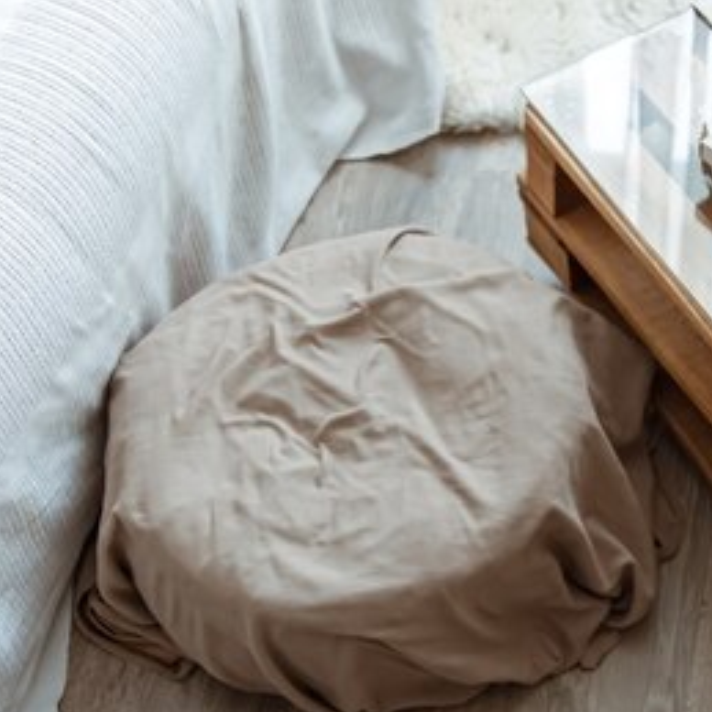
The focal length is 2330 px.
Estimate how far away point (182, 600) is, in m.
2.28
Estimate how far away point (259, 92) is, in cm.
256.9
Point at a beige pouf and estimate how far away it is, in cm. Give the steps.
Pixel: (375, 482)
Edge pixels: (105, 509), (644, 449)
Apparent size = sqrt((644 - 105)^2 + (509 - 449)^2) = 542 px
Real size: about 54.2 cm
Depth = focal length * real size / apparent size = 2330 * 54.2 / 542 = 233.0 cm
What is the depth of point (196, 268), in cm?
253.5
